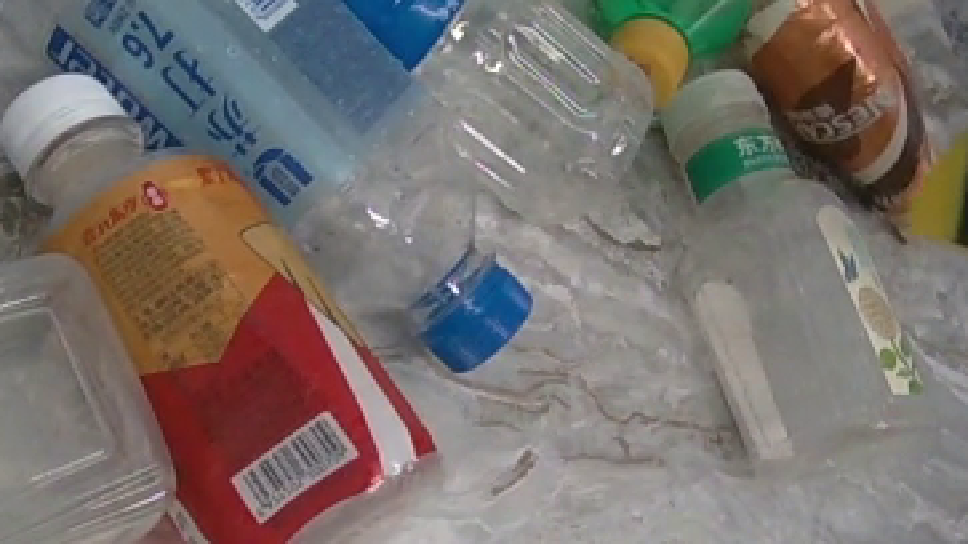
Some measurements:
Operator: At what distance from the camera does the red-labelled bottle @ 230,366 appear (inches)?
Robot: The red-labelled bottle @ 230,366 sits about 8.6 inches away.
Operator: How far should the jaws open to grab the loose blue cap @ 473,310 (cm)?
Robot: It's about 1.9 centimeters across.
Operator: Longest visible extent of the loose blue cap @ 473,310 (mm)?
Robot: Probably 31 millimeters.
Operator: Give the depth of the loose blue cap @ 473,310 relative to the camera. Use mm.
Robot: Close to 293 millimeters.
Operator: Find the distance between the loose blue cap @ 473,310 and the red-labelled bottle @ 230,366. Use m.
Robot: Roughly 0.092 meters.
